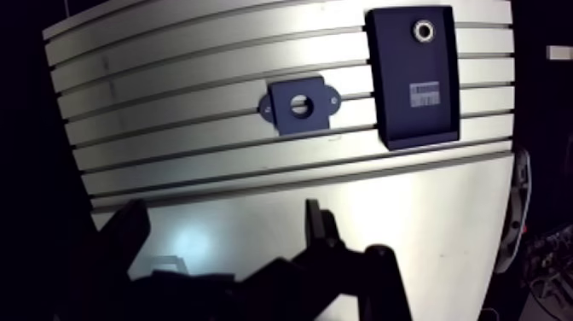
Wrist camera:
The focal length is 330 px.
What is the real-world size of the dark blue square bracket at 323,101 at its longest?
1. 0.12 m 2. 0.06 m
1

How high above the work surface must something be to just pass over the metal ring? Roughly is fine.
0.02 m

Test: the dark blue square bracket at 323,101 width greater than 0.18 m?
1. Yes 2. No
2

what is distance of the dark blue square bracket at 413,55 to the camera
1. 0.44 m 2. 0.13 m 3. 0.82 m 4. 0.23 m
1

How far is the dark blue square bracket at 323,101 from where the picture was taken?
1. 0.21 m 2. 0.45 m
2

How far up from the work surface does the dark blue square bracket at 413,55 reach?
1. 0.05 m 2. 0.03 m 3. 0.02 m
2

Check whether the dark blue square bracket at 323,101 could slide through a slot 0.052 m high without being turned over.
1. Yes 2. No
1

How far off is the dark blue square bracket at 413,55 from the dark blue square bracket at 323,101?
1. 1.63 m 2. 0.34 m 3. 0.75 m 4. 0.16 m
4

